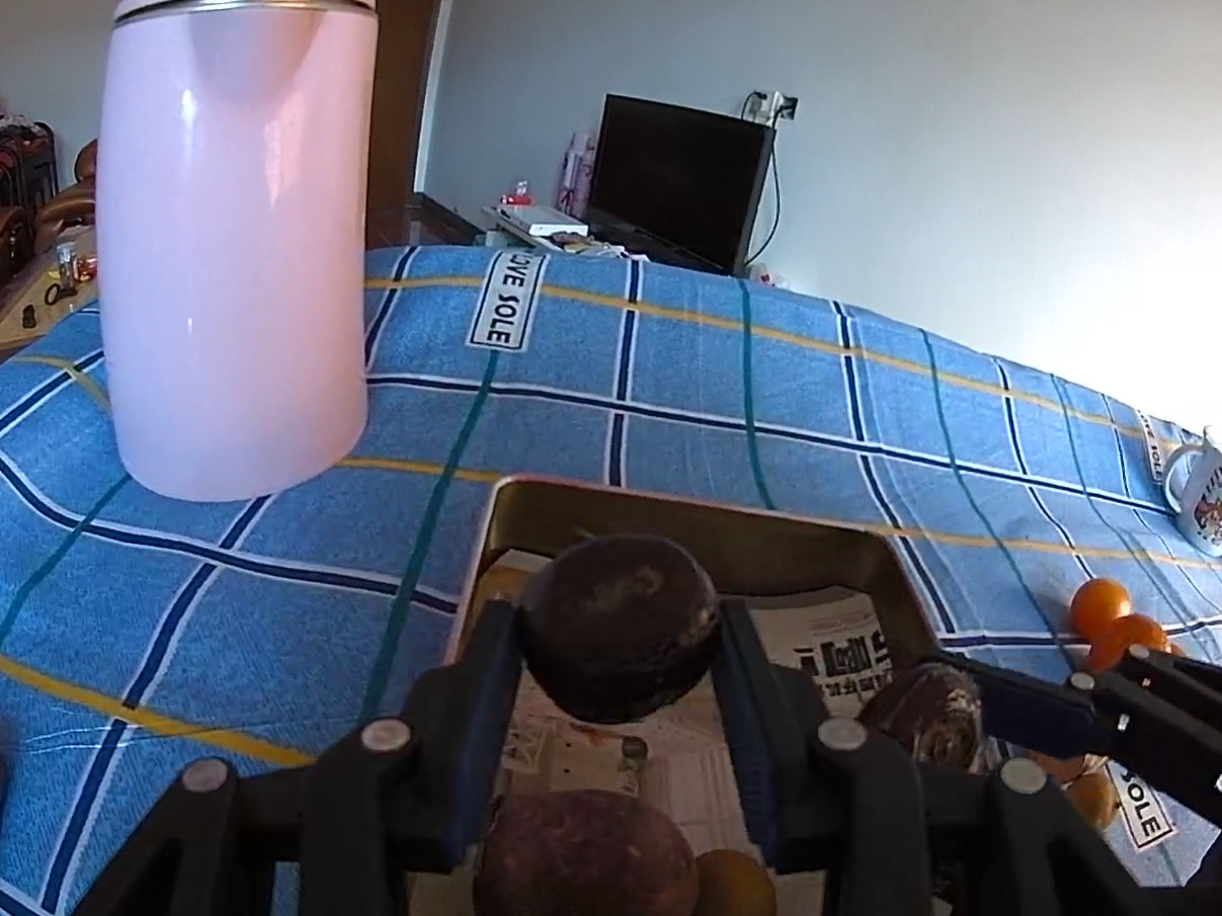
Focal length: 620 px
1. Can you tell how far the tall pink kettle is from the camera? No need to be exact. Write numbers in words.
Nineteen centimetres.
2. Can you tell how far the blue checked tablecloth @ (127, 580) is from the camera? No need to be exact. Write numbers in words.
Eighteen centimetres.
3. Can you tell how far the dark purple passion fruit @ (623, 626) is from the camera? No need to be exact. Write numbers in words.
Ten centimetres.
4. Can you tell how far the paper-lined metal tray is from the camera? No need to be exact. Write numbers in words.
Twenty-two centimetres.
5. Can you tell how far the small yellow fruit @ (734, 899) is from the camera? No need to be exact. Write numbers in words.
Twelve centimetres.
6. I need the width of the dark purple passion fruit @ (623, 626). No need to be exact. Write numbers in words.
Four centimetres.
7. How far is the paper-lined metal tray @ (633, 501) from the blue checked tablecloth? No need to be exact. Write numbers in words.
Twenty centimetres.
